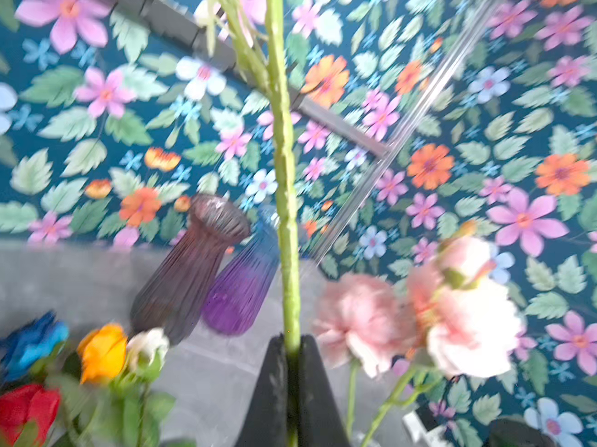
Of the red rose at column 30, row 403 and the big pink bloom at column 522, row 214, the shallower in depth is the red rose.
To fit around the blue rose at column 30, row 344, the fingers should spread 0.037 meters.
